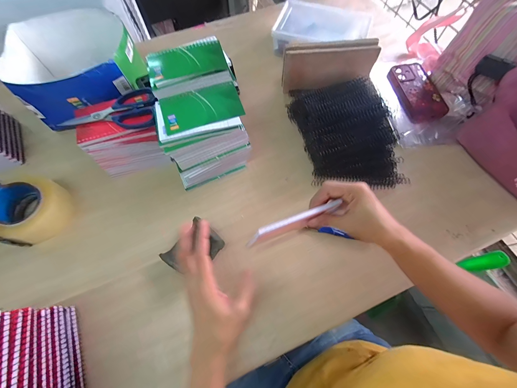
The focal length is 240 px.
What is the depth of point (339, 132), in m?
0.45
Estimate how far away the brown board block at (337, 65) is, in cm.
51.5
